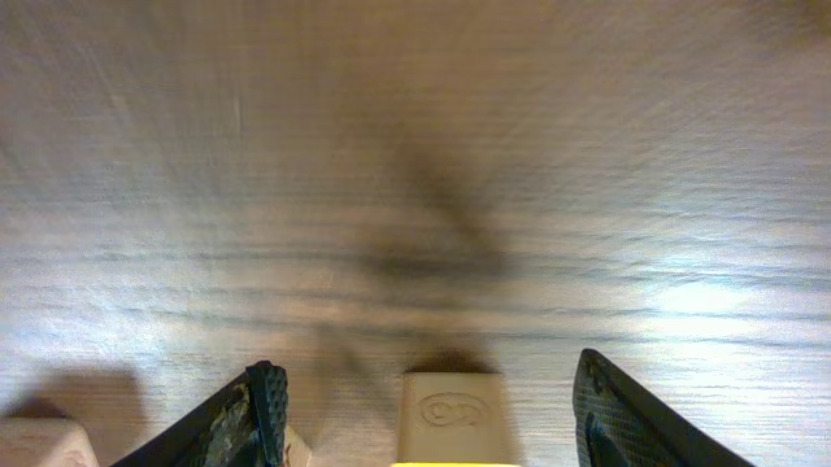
What lateral offset separates the wooden block located at [42, 441] from the gripper's fingertips? Roughly is fine.
left 11 cm

Would moving the gripper 2.8 cm in its pointing direction leave it still before the wooden block located at [42, 441]?
no

